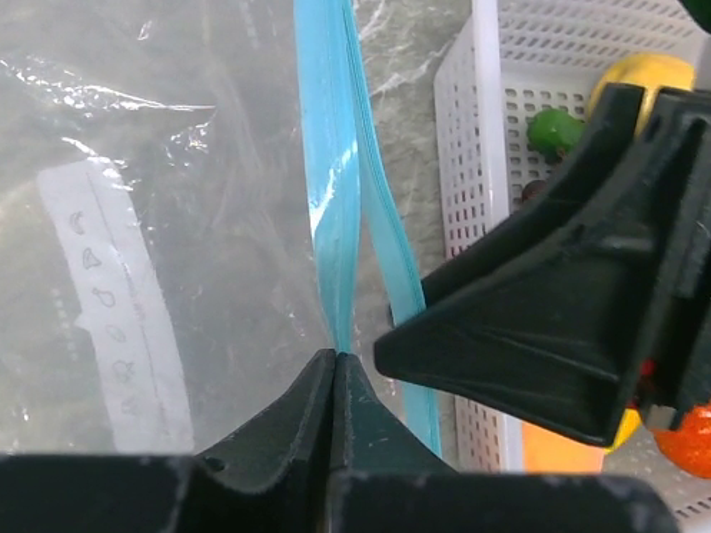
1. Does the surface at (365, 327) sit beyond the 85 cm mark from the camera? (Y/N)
N
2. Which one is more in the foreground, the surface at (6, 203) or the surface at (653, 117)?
the surface at (653, 117)
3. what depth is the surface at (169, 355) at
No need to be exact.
roughly 31 cm
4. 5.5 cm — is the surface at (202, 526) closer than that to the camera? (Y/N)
Y
